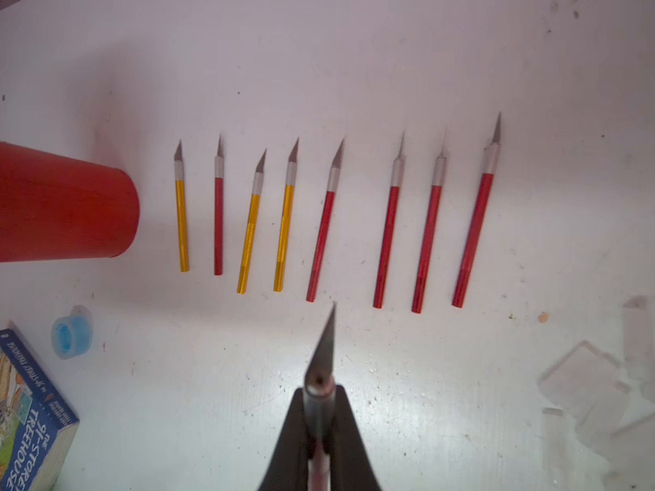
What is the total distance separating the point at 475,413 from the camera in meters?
0.214

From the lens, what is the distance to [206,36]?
29.6 centimetres

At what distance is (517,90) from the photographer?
204 mm

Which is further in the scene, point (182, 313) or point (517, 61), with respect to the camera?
point (182, 313)

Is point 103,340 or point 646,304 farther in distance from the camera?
point 103,340

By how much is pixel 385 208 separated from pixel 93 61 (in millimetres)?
428

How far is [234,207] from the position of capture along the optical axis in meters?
0.284

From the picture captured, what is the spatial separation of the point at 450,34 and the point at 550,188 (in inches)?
5.25

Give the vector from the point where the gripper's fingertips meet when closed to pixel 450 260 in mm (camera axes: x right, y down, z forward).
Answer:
(98, -40, 123)

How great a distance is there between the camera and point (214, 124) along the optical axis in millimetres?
292

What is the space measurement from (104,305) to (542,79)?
1.644 feet

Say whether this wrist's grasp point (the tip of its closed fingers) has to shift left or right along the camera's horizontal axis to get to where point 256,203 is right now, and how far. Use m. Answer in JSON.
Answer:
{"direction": "left", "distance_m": 0.069}

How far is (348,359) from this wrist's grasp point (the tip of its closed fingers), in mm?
158

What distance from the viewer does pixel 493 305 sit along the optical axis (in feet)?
0.686

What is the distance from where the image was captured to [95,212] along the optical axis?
284 millimetres

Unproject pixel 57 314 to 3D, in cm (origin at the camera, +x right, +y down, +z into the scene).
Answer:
(-38.3, 9.1, 38.2)

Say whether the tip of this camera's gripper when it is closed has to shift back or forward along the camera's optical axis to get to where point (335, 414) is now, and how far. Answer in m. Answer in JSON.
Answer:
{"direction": "back", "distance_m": 0.018}

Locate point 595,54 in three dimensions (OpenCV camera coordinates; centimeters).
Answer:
(18.2, -12.1, 19.0)

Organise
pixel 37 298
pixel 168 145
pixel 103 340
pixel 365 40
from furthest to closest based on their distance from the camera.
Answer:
pixel 37 298, pixel 103 340, pixel 168 145, pixel 365 40

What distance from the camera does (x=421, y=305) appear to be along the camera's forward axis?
0.728 ft

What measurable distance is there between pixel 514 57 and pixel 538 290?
0.160 m

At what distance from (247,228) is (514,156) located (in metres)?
0.232

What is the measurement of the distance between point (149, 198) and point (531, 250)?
384 millimetres

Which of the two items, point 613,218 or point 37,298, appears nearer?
point 613,218

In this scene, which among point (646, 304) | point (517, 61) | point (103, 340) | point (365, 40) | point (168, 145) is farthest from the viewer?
point (103, 340)

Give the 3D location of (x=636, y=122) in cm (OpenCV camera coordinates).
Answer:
(20.1, -7.5, 18.3)

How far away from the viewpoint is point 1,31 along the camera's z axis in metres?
0.433
